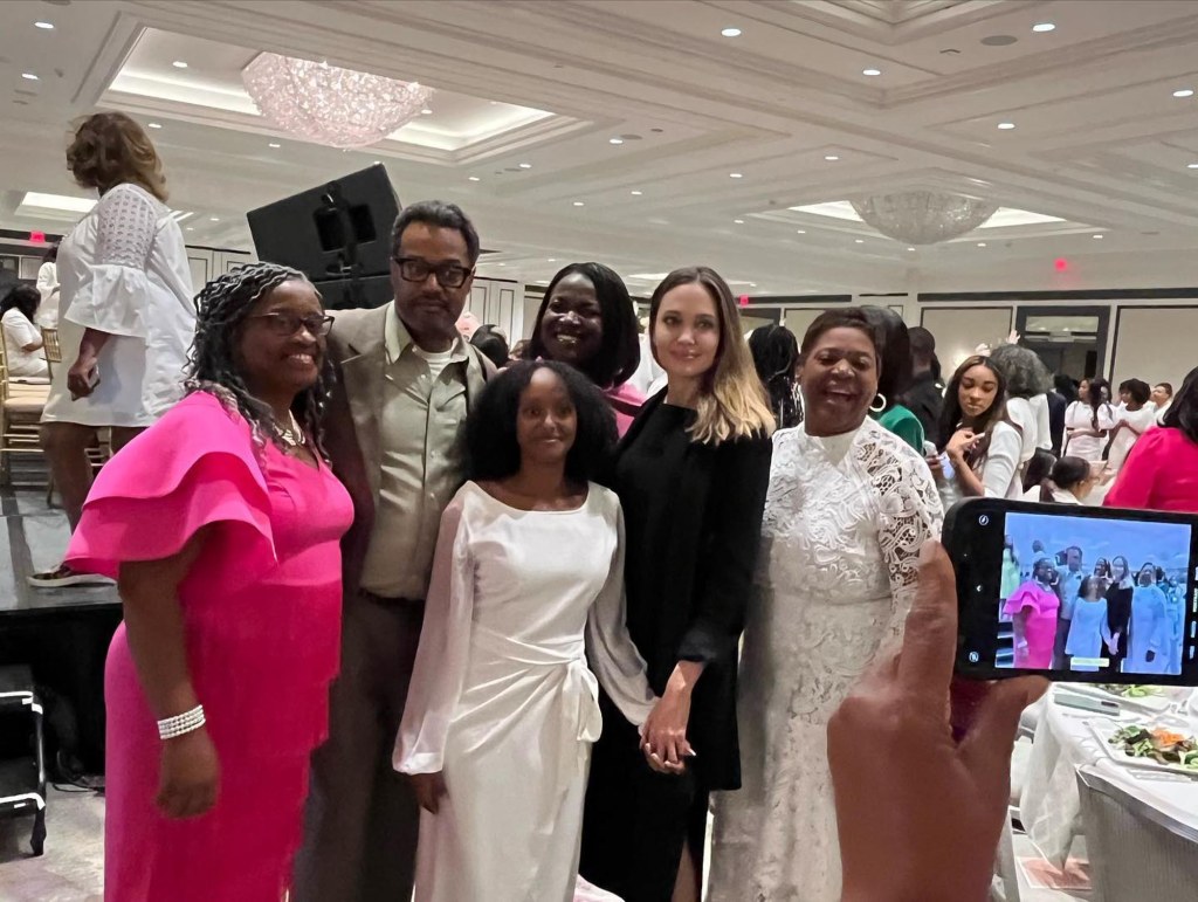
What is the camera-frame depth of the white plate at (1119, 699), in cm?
259.4
